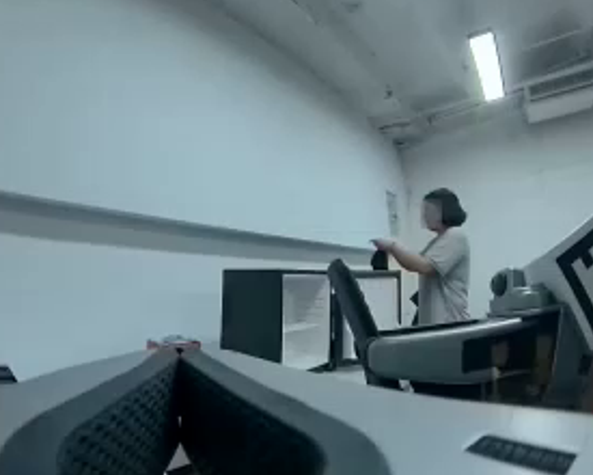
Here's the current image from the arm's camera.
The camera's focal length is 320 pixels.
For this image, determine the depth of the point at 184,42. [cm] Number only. 168.5
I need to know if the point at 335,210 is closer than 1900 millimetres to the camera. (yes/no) No
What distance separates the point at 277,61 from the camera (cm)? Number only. 254.4
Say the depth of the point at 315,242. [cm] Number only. 271.7
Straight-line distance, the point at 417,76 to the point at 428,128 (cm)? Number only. 104.5
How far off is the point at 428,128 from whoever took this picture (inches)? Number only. 178.5
